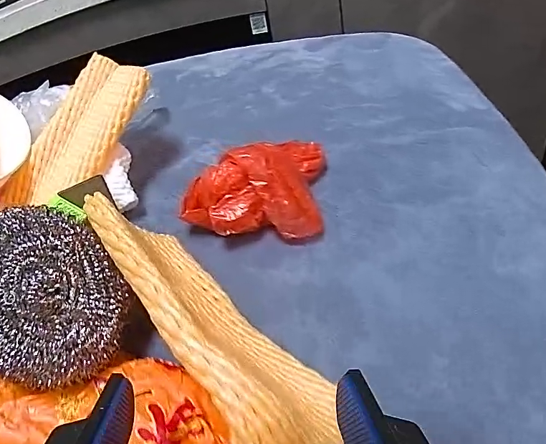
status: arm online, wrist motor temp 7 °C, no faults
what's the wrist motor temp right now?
The wrist motor temp is 7 °C.
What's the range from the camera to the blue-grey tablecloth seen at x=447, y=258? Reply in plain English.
The blue-grey tablecloth seen at x=447, y=258 sits about 215 millimeters away.
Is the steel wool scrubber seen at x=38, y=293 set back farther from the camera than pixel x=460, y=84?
No.
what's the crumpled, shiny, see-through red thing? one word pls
bag
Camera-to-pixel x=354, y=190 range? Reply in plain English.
Pixel x=354, y=190 sits about 257 millimeters away.
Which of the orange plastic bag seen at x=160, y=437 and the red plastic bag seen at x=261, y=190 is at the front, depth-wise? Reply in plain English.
That's the orange plastic bag.
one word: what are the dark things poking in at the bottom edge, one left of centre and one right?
gripper
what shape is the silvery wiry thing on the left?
It's round, with curly wire coiled around a dark centre.
